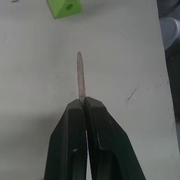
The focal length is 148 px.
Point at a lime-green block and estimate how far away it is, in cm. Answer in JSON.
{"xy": [64, 7], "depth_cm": 14.5}
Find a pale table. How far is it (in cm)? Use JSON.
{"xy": [6, 94], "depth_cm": 12.6}
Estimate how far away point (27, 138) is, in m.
0.117
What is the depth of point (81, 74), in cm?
13.0
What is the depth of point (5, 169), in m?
0.109
